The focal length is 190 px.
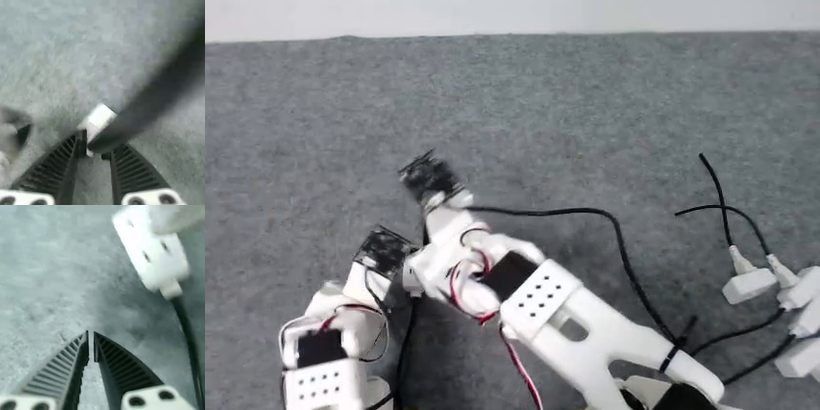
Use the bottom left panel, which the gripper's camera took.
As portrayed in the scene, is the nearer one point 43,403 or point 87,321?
point 43,403

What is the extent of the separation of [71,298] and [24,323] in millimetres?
44

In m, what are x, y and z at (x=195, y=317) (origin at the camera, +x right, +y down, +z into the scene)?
(0.056, 0.006, 0.117)

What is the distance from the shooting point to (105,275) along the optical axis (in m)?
0.128

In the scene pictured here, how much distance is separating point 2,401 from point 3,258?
0.116 metres

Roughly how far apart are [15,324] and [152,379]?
0.112 m

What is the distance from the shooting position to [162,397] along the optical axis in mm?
76

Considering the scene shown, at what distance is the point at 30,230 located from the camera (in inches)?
5.59

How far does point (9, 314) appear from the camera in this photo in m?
0.152

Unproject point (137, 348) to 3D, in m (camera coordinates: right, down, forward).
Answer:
(0.023, 0.026, 0.126)

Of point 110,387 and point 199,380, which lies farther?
point 199,380

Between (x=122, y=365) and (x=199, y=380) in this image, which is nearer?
(x=122, y=365)

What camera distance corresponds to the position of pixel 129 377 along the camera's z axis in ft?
0.283

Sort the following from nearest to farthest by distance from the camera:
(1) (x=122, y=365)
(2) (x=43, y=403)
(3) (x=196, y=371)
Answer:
(2) (x=43, y=403), (1) (x=122, y=365), (3) (x=196, y=371)

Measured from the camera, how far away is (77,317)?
13.4 cm

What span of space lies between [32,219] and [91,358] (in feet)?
0.350

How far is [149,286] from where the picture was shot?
0.351 feet

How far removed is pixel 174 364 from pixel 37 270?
114mm

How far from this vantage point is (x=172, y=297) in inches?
4.63

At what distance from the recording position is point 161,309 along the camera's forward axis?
0.120m

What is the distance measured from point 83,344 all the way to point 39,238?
8.5 centimetres

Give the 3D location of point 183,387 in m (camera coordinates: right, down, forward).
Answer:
(0.051, 0.050, 0.122)

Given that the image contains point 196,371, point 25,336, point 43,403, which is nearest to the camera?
point 43,403
